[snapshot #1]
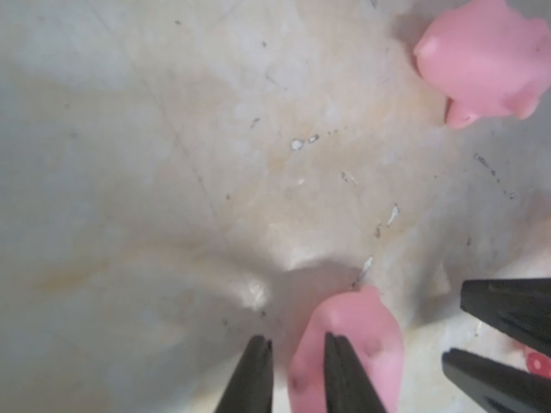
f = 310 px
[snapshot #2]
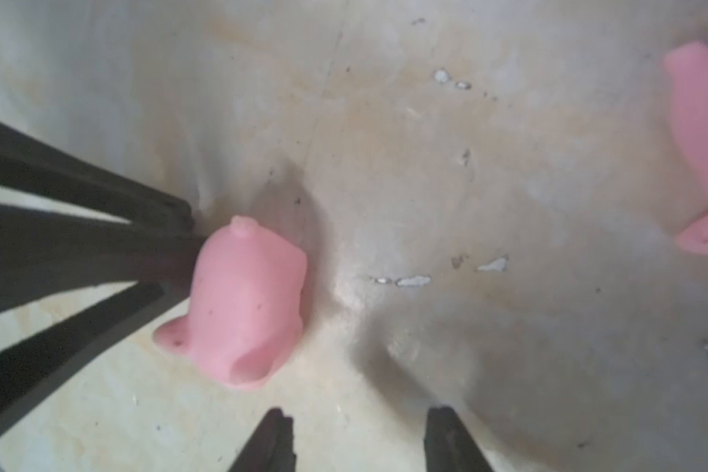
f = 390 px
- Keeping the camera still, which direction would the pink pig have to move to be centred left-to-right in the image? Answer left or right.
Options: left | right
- right
